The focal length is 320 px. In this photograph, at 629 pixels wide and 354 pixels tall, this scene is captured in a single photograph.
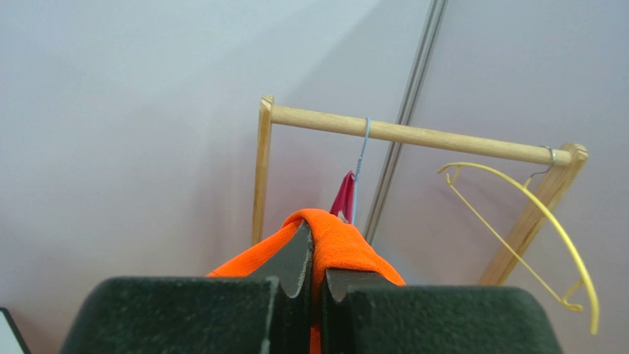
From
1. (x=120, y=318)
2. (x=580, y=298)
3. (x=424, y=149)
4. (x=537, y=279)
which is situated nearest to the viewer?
(x=120, y=318)

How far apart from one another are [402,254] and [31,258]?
0.891 m

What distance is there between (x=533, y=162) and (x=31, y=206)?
81.3cm

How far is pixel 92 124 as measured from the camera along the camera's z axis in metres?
0.486

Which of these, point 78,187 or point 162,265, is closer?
point 78,187

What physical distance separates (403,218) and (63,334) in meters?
0.867

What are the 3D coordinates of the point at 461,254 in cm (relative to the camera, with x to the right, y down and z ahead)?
(36.7, 19.1, 81.6)

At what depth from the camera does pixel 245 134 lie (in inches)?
25.56

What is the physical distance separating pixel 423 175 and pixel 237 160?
19.65 inches

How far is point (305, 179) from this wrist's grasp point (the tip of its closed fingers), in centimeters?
64.5

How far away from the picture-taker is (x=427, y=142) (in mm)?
511

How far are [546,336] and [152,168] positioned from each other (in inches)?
24.93

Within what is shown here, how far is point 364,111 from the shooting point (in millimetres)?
811

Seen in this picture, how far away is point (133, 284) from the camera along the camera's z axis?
3.4cm

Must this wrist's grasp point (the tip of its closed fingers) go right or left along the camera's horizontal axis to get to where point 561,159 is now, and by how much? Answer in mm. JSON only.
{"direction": "right", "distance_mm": 402}

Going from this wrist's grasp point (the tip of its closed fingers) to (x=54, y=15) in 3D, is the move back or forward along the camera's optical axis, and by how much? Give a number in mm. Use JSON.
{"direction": "forward", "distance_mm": 254}

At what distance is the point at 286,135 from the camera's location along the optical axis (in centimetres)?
69.3

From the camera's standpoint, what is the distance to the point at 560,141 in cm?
55.7

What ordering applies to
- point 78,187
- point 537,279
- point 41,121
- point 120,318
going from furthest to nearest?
point 537,279 → point 78,187 → point 41,121 → point 120,318

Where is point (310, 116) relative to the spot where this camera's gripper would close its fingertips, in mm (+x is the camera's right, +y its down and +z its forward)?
(-11, -116, 336)

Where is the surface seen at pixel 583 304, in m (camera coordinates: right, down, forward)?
(0.495, 0.231, 0.590)

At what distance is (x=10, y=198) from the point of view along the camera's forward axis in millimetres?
471

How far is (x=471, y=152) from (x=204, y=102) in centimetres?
46.7

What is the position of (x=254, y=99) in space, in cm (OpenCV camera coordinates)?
(-12.4, -15.7, 62.0)

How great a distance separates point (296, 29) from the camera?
1.947 ft

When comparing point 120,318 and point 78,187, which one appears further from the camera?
point 78,187

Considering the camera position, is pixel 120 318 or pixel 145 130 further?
pixel 145 130
